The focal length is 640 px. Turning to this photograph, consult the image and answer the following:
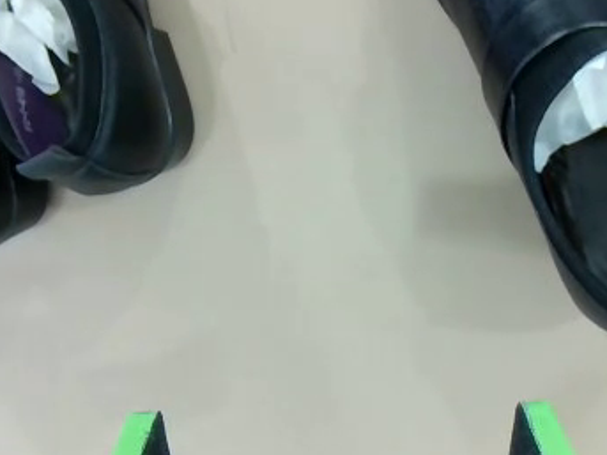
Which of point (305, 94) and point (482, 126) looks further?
point (305, 94)

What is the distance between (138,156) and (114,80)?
0.136ft

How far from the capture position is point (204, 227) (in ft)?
1.185

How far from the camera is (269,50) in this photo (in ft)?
1.085

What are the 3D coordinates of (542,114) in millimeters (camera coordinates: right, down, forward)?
(82, -40, 211)

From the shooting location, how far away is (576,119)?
235 mm

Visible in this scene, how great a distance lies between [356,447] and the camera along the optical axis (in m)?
0.362

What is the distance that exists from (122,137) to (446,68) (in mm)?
159

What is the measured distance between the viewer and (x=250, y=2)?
0.329 m

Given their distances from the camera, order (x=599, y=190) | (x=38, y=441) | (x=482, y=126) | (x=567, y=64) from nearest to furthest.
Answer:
1. (x=567, y=64)
2. (x=599, y=190)
3. (x=482, y=126)
4. (x=38, y=441)

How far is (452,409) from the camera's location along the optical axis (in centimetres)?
34.1

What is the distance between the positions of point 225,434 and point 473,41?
0.272m

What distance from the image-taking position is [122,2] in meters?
0.298

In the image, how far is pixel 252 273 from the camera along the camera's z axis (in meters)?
0.359

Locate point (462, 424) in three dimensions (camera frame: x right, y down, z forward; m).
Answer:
(0.088, 0.109, 0.341)

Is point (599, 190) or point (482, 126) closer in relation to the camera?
point (599, 190)

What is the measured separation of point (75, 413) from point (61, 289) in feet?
0.299

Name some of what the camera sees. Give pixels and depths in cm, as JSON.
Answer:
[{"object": "lone shoe", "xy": [545, 30], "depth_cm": 20.9}]
